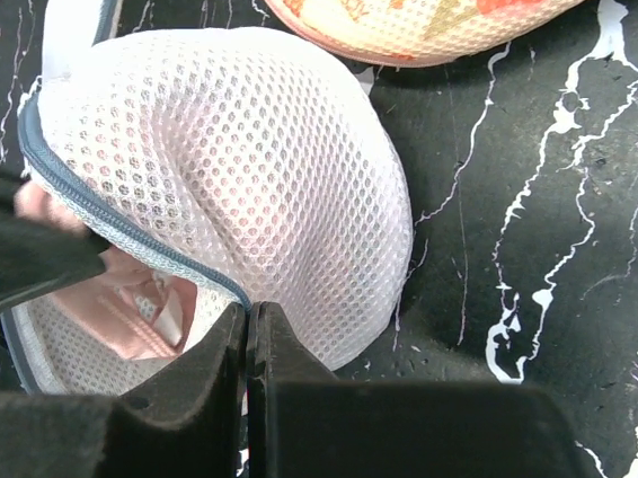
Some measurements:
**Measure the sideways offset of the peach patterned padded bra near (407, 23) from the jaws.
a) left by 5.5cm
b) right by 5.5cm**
b) right by 5.5cm

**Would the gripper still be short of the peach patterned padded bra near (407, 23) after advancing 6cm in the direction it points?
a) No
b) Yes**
b) Yes

